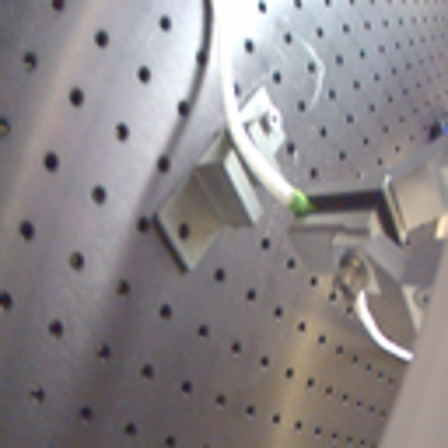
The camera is 16.5 cm above the table.
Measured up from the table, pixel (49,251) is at 0.0 cm.
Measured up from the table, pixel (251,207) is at 2.9 cm.
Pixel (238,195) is 2.8 cm above the table.
